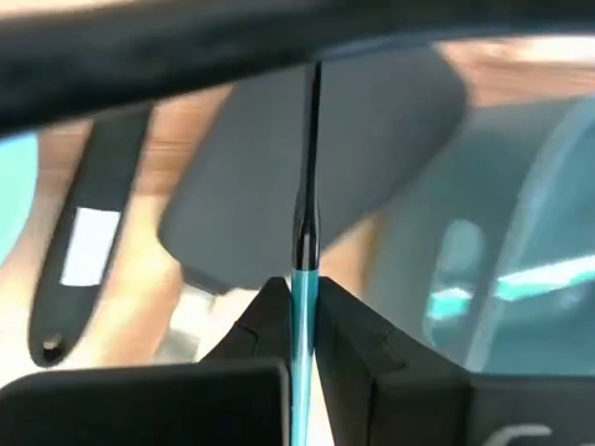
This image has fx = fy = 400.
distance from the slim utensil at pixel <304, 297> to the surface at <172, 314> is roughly 9.8 centimeters
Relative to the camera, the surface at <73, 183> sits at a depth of 12.9 centimeters.
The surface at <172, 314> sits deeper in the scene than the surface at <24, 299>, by 2.6 centimeters.
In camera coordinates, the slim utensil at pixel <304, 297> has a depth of 9.1 centimeters.
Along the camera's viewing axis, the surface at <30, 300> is 14.3 centimeters out.
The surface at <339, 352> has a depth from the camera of 7.6 centimeters.
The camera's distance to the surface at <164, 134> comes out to 14.4 centimeters.
